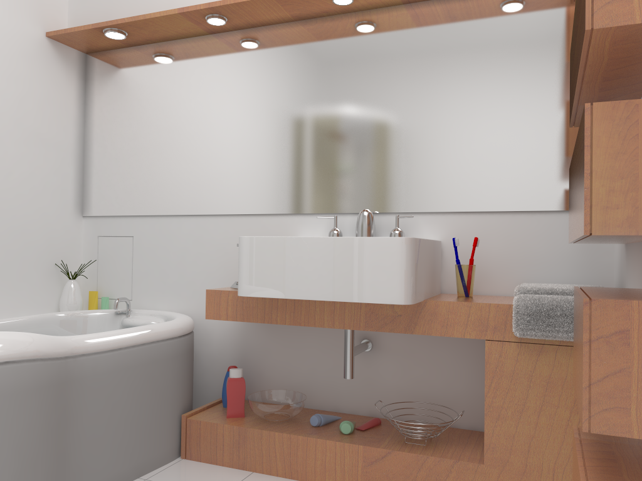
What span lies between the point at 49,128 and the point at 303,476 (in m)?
2.08

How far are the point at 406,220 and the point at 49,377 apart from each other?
56.8 inches

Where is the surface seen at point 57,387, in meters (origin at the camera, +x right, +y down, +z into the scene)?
(-0.81, 0.45, 1.71)

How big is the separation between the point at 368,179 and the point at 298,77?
586 mm

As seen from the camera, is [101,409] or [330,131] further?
[330,131]

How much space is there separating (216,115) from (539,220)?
155 cm

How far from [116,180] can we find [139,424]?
136cm

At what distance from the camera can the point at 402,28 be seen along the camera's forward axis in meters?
2.36

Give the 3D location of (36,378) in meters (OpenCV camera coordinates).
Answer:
(-0.81, 0.39, 1.57)

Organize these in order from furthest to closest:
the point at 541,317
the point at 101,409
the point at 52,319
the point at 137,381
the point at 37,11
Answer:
the point at 37,11
the point at 52,319
the point at 137,381
the point at 101,409
the point at 541,317

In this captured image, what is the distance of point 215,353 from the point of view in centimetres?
268

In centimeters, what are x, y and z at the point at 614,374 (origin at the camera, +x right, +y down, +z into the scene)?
(53, 24, 100)

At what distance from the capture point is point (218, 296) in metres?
2.26

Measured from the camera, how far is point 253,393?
7.85ft

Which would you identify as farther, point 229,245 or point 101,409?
point 229,245

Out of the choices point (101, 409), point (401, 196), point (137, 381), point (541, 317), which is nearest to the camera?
point (541, 317)

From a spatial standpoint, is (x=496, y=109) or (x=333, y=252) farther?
(x=496, y=109)

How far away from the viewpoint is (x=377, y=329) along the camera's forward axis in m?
2.01

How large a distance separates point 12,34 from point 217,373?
6.13ft

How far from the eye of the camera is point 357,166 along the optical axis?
2.42 metres

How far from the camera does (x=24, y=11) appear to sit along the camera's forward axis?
2.67 metres

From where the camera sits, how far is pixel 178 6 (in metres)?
2.64

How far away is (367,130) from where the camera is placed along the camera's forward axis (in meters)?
2.41
